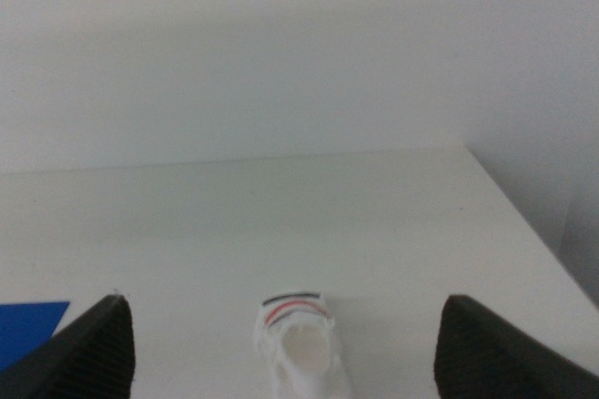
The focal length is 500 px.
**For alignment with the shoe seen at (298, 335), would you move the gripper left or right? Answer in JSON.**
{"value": "right"}

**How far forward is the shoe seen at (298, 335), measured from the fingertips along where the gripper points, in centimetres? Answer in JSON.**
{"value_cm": 15.7}

